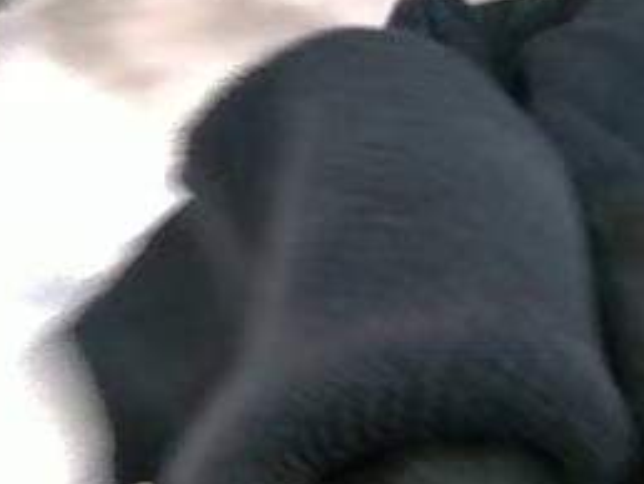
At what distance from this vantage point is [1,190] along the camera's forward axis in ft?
3.148

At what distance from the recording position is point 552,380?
0.056 m

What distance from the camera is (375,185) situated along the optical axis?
6.8 centimetres

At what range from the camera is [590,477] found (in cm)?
5.7
